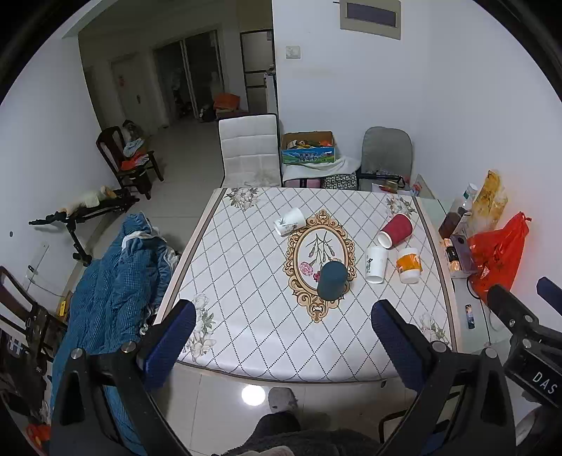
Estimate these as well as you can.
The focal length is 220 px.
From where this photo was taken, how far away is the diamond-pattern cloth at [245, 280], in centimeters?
60.4 centimeters.
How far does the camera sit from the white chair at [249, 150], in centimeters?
138.3 centimeters.
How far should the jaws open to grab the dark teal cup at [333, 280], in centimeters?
6.4 centimeters.
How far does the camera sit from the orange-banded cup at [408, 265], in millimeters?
528 millimeters.
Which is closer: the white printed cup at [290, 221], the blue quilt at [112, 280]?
The white printed cup.
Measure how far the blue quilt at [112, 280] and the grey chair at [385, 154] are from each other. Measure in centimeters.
191.9 centimeters.
